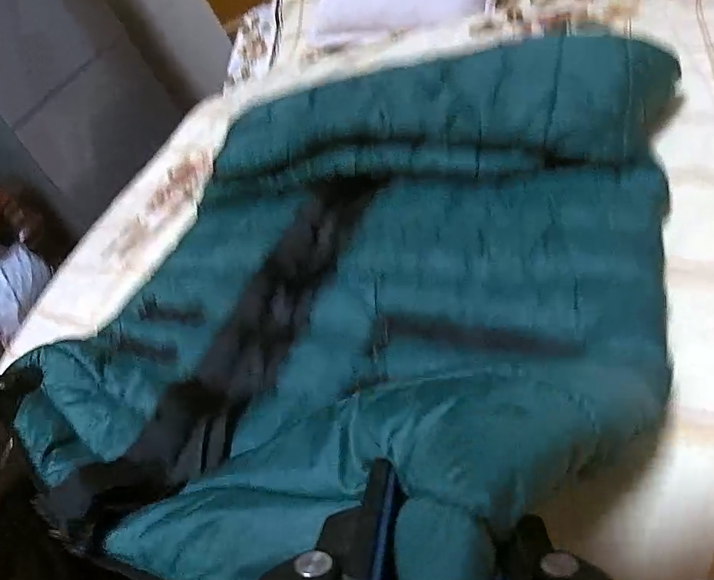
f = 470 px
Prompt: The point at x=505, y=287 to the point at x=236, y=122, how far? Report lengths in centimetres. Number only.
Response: 37.2

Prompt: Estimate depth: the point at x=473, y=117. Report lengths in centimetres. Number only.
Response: 30.5

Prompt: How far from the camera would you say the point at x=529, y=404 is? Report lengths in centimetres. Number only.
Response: 11.7

